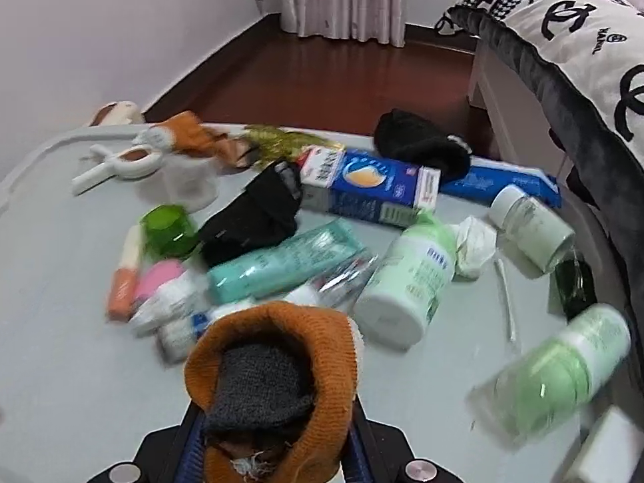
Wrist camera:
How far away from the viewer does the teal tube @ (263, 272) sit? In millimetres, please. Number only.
266
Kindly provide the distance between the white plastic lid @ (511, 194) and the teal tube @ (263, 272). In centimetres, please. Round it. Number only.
20
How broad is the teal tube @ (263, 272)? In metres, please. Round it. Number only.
0.03
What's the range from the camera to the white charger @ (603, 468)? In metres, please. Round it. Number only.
0.16
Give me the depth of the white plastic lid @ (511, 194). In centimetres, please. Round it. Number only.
28
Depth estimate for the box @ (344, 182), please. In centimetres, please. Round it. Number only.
31
